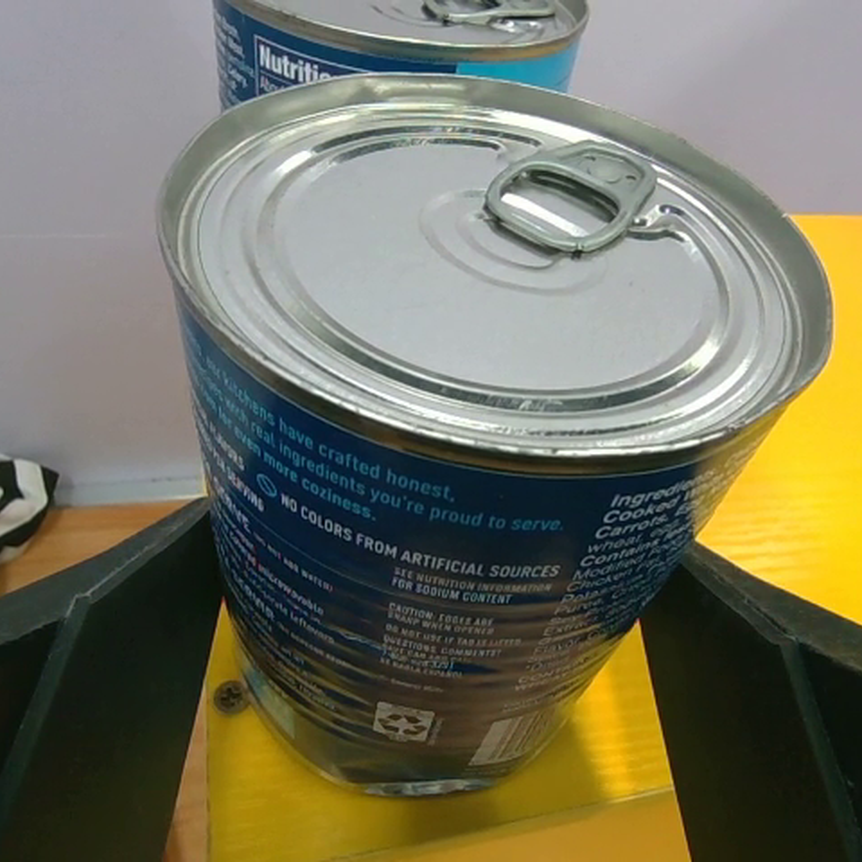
Depth-wise, along the approach, the silver-topped blue-labelled can near 275,43 lies in front of the fingers by 2.5 inches.
The camera depth at the Progresso Chicken Noodle can near 500,331 is 2.9 inches.
In this image, the silver-topped blue-labelled can near 275,43 sits on the gripper's left.
The lateral move that lines the hand up with the Progresso Chicken Noodle can near 500,331 is 0.3 inches right.
